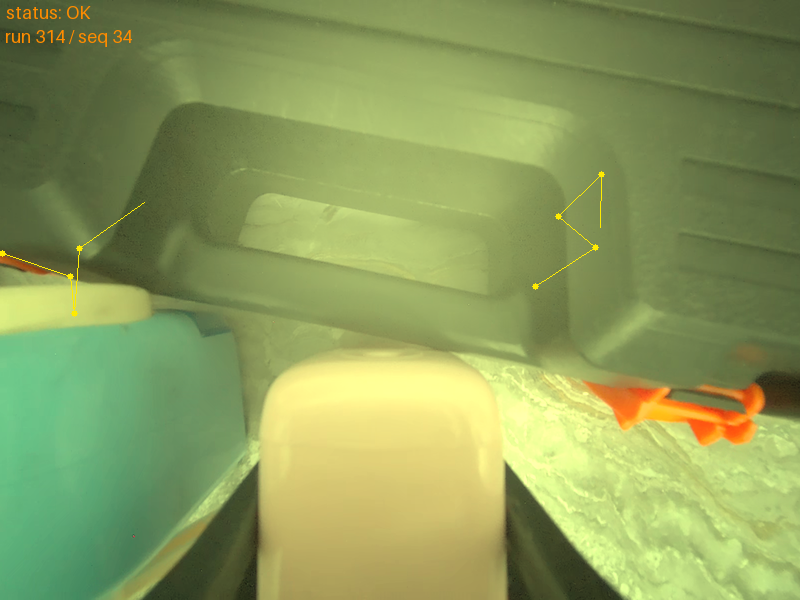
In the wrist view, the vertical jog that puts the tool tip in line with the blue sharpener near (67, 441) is 0.029 m up.
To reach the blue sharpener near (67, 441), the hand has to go left.
